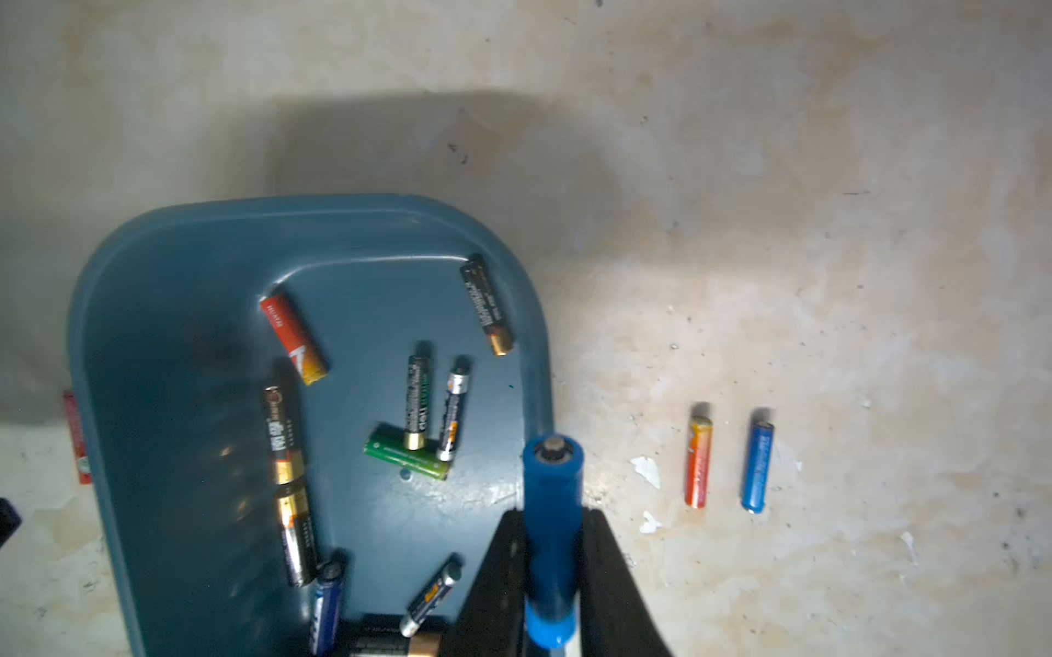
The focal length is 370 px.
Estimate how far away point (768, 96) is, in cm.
16.8
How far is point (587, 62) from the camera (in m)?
0.168
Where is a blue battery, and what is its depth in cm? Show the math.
Position in the image: (552, 472)
Edge pixels: (527, 541), (577, 541)
Apparent size = 577 − 527 = 50 px
Actual size ≈ 1.1 cm
Distance = focal length × actual size / apparent size = 370 × 1.1 / 50 = 8.1 cm
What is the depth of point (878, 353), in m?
0.182
